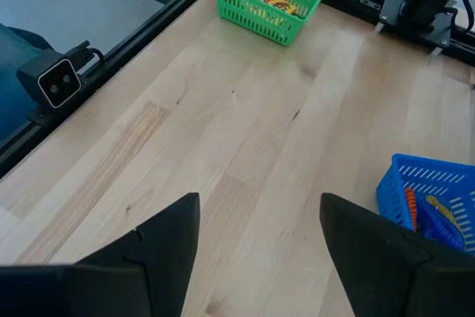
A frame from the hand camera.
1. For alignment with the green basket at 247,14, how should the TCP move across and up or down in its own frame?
right: 0.4 centimeters, up: 10.6 centimeters
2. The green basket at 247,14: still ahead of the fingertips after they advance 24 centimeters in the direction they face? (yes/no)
yes
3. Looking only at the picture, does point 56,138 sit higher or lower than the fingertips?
higher
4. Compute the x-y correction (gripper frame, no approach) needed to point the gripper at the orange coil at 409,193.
right: 16.1 centimeters, down: 7.8 centimeters
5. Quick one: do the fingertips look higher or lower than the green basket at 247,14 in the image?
lower
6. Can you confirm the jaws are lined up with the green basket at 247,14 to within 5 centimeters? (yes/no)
no
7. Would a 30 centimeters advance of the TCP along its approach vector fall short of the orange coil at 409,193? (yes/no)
no
